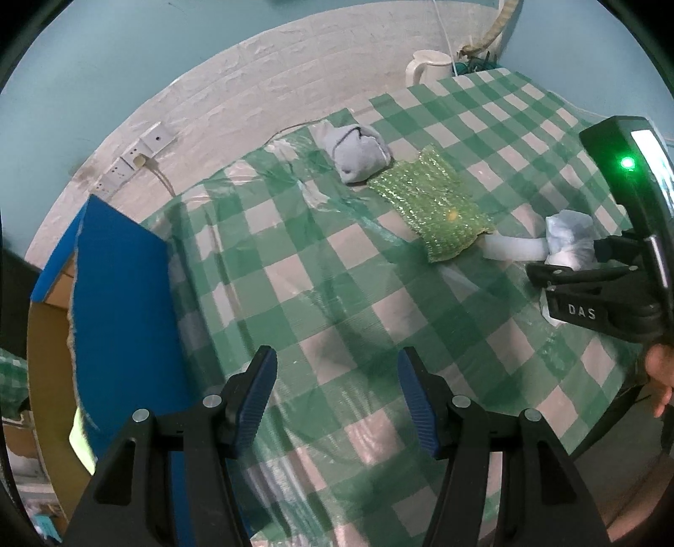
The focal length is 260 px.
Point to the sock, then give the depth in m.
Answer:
[358, 154], 0.194 m

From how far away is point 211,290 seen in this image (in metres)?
0.198

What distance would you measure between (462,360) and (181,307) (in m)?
0.239

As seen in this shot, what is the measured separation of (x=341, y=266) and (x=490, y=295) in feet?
0.403

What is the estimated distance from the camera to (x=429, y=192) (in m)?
0.208

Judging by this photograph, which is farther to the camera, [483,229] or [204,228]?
[204,228]

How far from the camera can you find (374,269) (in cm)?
20.1

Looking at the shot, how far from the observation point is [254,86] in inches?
21.59

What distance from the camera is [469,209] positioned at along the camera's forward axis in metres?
0.197

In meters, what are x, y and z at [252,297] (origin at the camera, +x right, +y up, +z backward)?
(-0.066, -0.011, -0.197)

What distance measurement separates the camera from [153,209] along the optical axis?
2.357 feet

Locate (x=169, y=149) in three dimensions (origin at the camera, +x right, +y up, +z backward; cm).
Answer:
(-49.7, 40.3, -58.2)

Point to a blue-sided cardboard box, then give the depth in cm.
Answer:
[118, 303], 14.2 cm

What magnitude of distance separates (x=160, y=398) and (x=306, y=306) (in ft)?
0.440

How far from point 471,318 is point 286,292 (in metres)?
0.144

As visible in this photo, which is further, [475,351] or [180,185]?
[180,185]

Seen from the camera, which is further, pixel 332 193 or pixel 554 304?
pixel 332 193

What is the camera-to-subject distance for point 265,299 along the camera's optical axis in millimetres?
197

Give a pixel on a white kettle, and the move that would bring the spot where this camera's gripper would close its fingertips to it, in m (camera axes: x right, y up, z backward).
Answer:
(426, 72), offset (0.257, 0.636, -0.386)

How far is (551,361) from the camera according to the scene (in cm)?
14.0
